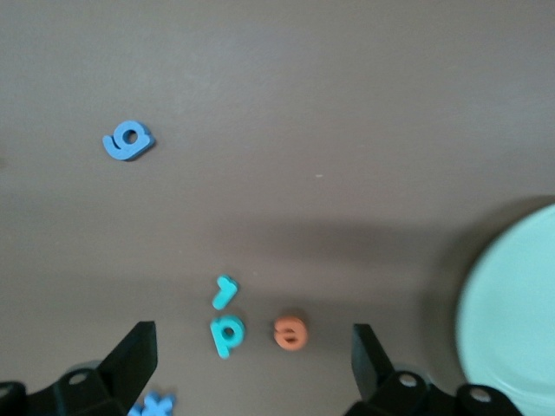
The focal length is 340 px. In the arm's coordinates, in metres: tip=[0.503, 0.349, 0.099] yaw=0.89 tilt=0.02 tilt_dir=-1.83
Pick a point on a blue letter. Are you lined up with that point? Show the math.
Blue letter: at (127, 140)
Spot straight below the gripper: (267, 267)
Error right in the image ~ -0.104 m
Error up in the image ~ 0.101 m
Image right, in the arm's axes = (cos(yaw), sin(yaw)) = (cos(0.89), sin(0.89)) = (0.629, 0.777)
Image up, in the arm's axes = (-sin(yaw), cos(yaw)) = (-0.777, 0.629)
Move = error right * image right + error up * image up = -0.104 * (0.629, 0.777) + 0.101 * (-0.777, 0.629) = (-0.144, -0.017) m
Goal = tip + move = (0.503, 0.349) + (-0.144, -0.017) = (0.359, 0.332) m
Length of the move = sqrt((-0.144)**2 + (-0.017)**2) = 0.145 m
Lined up (within 0.02 m)? 0.145 >= 0.02, so no
